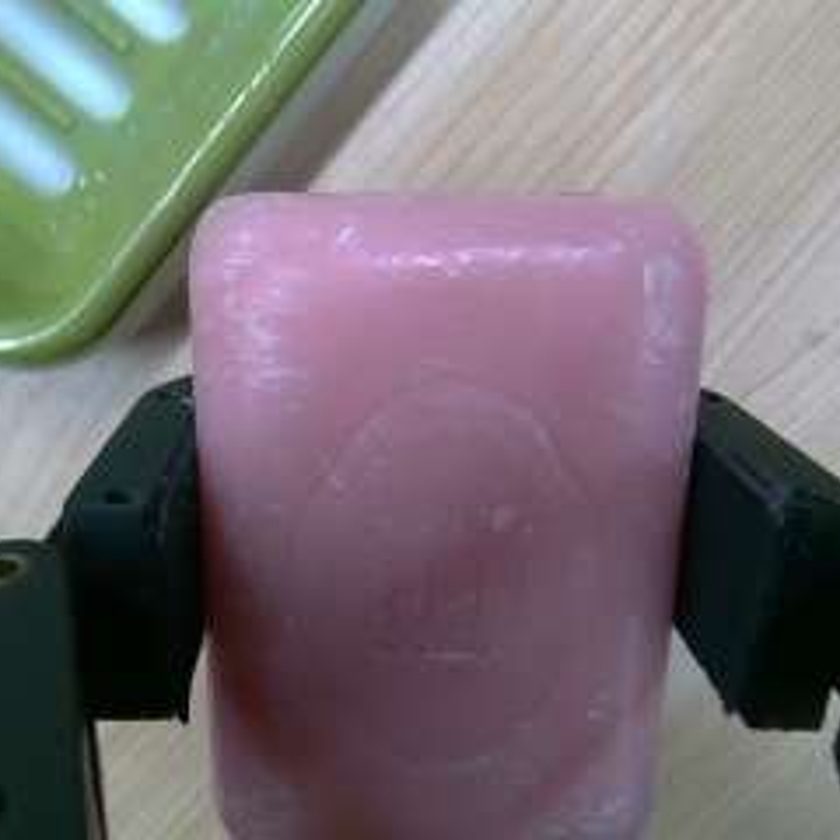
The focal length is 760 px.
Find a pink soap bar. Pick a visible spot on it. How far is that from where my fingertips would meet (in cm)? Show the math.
Where the fingertips would meet: pixel (418, 433), depth ≈ 11.2 cm
Pink soap bar: pixel (449, 341), depth ≈ 7.2 cm
Forward = object depth − fingertip depth = 7.2 − 11.2 = -4.0 cm
Right of the fingertips ≈ 0.0 cm
Down from the fingertips ≈ -0.9 cm
Distance = √(forward² + right² + down²) = √((-4.0)² + 0.0² + (-0.9)²) = 4.1 cm
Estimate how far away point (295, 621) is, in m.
0.079
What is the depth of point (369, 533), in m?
0.076
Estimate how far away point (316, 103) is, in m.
0.145
